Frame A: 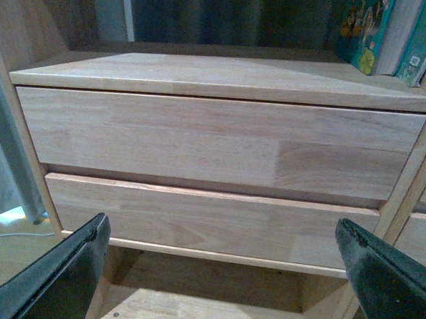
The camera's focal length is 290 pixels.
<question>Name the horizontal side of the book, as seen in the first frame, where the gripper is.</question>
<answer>left</answer>
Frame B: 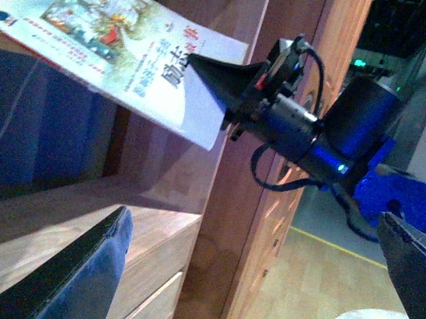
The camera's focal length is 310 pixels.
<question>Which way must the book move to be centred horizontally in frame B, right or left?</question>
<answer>right</answer>
